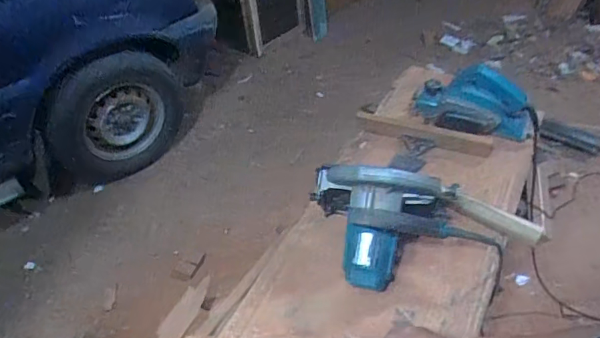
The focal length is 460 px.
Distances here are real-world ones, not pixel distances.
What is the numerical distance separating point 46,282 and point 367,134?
4.619 feet

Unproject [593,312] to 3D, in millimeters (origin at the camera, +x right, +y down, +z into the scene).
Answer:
(996, 486, 1545)

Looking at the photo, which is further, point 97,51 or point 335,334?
point 97,51

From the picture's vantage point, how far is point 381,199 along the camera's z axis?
0.826 meters

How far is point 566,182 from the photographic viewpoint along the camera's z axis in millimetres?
2119

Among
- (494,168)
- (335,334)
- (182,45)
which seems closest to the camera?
(335,334)

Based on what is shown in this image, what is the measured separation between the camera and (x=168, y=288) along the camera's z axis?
1854 mm

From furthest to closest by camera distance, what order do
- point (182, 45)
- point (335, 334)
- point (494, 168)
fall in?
point (182, 45) → point (494, 168) → point (335, 334)

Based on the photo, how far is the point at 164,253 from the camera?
1884 mm

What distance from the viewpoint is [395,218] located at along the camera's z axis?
78.2 centimetres

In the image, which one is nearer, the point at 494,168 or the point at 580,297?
the point at 494,168

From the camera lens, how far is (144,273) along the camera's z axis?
184.2cm

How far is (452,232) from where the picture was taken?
82.3 centimetres

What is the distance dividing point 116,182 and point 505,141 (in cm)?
182.3

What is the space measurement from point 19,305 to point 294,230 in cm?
128.3

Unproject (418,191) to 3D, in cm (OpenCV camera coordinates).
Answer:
(22.2, 4.2, 85.1)

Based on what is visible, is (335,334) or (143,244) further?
(143,244)

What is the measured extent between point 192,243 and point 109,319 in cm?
42.0

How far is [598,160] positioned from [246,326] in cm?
221.3

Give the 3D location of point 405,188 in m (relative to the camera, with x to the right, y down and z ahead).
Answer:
(0.195, 0.035, 0.837)

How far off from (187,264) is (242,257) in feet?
0.765

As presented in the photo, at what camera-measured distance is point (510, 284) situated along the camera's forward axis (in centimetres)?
163.3

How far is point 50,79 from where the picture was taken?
1.869m
